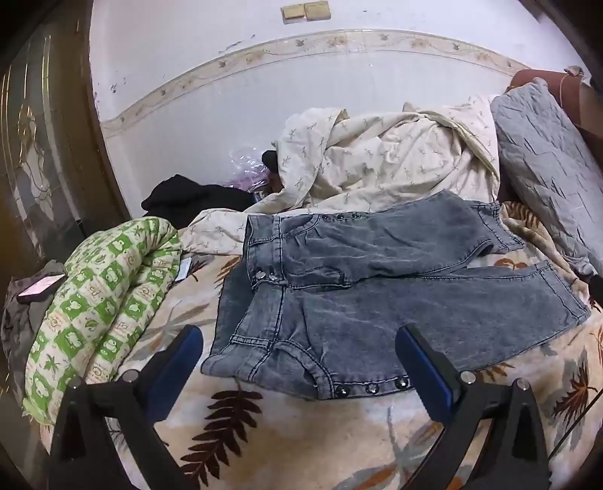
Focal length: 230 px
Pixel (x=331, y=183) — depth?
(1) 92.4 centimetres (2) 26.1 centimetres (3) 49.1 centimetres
(3)

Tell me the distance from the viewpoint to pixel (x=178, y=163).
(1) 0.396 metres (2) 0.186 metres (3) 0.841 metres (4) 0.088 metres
(3)

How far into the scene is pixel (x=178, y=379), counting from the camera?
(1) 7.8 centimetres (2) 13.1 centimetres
(1)

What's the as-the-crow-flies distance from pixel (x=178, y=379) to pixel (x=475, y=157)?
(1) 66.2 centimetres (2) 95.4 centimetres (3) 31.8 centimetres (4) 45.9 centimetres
(1)

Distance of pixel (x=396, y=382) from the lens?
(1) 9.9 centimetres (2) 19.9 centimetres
(2)

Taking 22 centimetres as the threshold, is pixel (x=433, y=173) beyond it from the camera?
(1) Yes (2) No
(1)

